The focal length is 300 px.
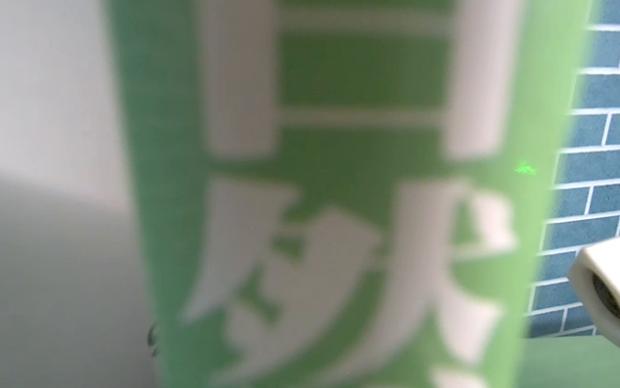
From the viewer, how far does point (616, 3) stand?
1.045ft

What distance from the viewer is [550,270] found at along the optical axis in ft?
1.309

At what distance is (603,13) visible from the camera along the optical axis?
0.319 m

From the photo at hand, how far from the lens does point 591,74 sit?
1.101 feet

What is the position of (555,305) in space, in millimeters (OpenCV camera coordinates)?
(344, 144, 416)

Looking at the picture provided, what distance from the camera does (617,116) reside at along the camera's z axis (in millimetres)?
357

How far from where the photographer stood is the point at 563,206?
1.235 feet

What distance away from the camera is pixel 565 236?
390mm

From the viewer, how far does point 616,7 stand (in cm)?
32.0

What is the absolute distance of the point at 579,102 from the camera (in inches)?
13.44
